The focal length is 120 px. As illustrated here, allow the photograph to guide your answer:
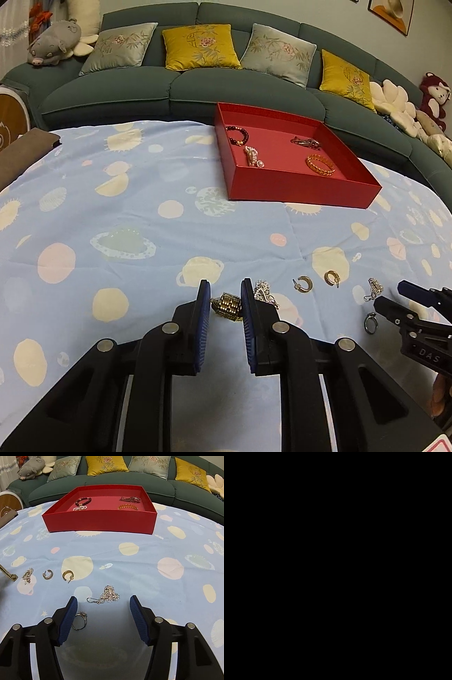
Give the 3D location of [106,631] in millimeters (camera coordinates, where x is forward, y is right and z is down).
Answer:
(119, -5, 73)

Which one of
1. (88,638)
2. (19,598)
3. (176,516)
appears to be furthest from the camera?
(176,516)

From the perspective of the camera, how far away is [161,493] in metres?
0.67

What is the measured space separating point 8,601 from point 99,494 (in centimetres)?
42.7

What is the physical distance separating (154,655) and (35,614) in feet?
0.51

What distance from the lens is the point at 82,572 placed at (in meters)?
0.17

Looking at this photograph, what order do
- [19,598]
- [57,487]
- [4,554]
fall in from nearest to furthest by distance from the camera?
[19,598] < [4,554] < [57,487]

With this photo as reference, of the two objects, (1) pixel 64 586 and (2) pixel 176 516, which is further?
(2) pixel 176 516

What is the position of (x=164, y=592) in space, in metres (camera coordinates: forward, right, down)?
(0.145, 0.072, 0.033)

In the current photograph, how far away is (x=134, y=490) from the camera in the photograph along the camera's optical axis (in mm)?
341

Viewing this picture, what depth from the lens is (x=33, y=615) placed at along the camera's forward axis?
12.6 cm

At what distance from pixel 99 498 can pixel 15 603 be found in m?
0.40

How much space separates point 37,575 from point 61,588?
59mm

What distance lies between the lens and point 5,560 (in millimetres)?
195

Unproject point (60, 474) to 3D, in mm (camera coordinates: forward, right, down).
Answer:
(906, -558, -1076)

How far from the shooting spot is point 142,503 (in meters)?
0.32

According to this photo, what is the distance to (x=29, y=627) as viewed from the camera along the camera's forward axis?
0.06 meters

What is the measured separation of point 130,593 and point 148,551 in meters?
0.09

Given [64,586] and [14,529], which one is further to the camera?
[14,529]

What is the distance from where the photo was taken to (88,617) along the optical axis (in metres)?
0.13

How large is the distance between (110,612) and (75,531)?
186 millimetres

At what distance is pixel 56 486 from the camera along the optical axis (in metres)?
0.78

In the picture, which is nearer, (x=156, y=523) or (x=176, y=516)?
(x=156, y=523)
